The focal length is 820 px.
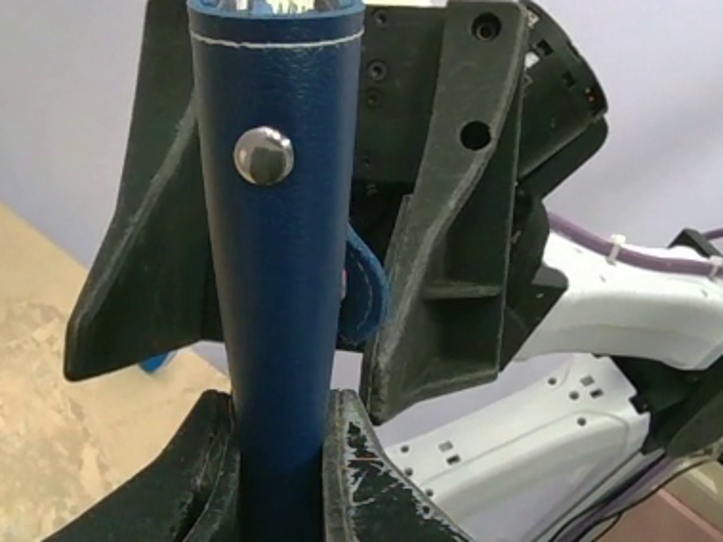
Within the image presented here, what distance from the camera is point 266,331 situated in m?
0.100

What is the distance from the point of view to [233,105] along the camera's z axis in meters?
0.089

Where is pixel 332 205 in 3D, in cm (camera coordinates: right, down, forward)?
(-0.3, -0.8, 9.8)

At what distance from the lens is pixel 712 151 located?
0.760 m

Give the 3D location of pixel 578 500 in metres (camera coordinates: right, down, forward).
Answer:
(0.206, 0.218, 0.784)

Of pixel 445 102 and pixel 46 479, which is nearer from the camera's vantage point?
pixel 445 102

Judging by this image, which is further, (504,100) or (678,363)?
(678,363)

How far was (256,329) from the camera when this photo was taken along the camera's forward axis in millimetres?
100

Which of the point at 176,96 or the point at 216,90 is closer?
the point at 216,90

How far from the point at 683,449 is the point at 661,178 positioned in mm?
311

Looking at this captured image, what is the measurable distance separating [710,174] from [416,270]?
0.673 metres

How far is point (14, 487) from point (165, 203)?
1.409ft

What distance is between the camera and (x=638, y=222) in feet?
2.578

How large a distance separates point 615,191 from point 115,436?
0.499 m

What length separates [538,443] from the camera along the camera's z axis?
517 millimetres

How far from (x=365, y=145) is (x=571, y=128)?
0.109 metres

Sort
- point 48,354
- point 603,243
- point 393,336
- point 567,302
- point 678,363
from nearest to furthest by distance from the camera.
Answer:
1. point 393,336
2. point 567,302
3. point 603,243
4. point 678,363
5. point 48,354

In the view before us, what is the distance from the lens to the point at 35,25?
2.445 feet

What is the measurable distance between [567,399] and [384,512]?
1.543ft

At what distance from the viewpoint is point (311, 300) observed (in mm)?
100

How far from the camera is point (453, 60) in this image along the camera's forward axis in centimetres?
21.3

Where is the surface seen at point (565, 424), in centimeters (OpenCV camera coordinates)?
(12.9, 9.7, 52.3)

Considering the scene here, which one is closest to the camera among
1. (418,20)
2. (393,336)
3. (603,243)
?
(393,336)
